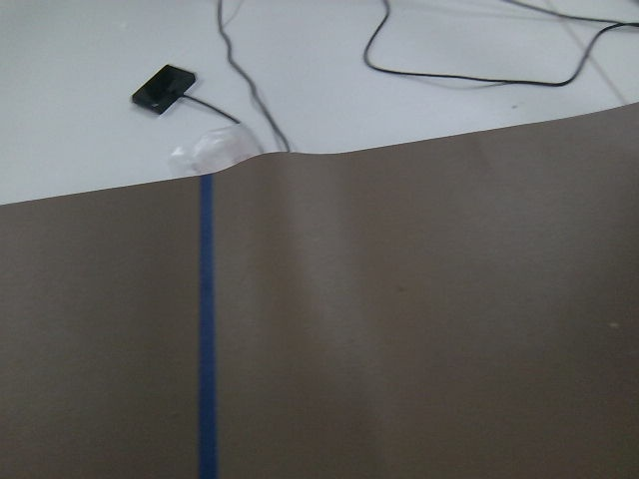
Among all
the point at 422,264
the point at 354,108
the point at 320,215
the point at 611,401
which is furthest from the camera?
the point at 354,108

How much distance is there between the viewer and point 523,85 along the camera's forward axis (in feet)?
1.533

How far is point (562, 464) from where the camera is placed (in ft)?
0.744

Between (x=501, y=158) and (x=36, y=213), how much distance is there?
33.9 cm

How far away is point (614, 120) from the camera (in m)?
0.332

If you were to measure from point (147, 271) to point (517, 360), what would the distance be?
0.231m

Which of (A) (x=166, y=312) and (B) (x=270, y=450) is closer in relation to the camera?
(B) (x=270, y=450)

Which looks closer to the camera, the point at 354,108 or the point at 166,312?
the point at 166,312

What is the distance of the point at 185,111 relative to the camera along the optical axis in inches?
19.23

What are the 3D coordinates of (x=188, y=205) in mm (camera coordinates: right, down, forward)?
(-93, -26, 329)

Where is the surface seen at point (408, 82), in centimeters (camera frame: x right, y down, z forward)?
(9.4, -16.8, 48.9)

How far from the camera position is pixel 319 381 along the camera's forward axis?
25.7 cm

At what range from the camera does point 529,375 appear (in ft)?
0.799

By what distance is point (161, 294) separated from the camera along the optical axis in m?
0.295

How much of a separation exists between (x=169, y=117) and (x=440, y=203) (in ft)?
1.042

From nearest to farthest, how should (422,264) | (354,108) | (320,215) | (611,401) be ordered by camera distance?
(611,401) → (422,264) → (320,215) → (354,108)

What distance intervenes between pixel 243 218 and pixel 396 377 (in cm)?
14.6

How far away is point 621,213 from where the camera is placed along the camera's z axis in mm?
284

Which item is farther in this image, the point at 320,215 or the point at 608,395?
the point at 320,215

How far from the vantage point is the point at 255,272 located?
0.296 meters

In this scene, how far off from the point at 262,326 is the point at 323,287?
1.73 inches

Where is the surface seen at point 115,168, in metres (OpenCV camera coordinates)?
(-0.203, -0.073, 0.461)

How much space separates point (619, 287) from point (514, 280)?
56 mm
